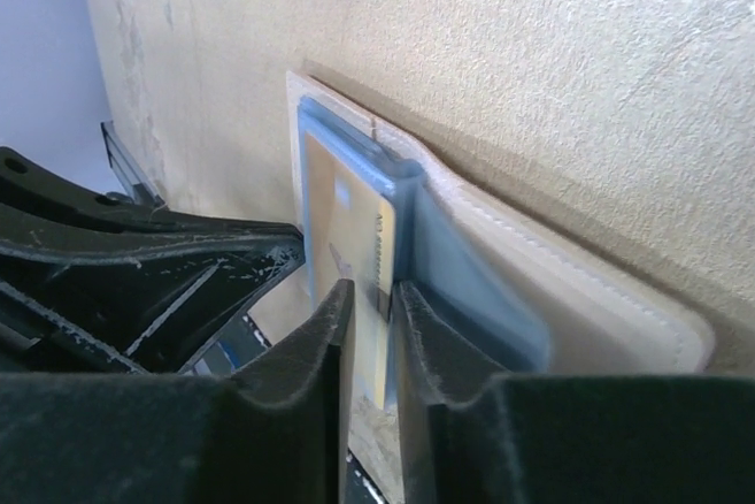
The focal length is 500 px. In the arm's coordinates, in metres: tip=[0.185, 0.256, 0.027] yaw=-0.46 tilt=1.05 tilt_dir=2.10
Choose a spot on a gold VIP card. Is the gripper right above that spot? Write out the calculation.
Gold VIP card: at (349, 227)
Where the gripper would land: (380, 284)
Offset right in the picture: about -0.016 m
Offset up in the picture: about 0.014 m
Picture right, in the arm's axes = (cos(yaw), sin(yaw)) = (cos(-0.46), sin(-0.46)) = (0.896, -0.444)
Picture up, in the arm's axes = (-sin(yaw), cos(yaw)) = (0.444, 0.896)
Move = offset right * picture right + offset up * picture up = -0.016 * (0.896, -0.444) + 0.014 * (0.444, 0.896) = (-0.008, 0.020) m
Target = tip + move = (0.185, 0.256) + (-0.008, 0.020) = (0.177, 0.276) m
Length of the move = sqrt((-0.008)^2 + 0.020^2) = 0.022 m
Lined up (within 0.02 m)? 0.022 >= 0.02, so no
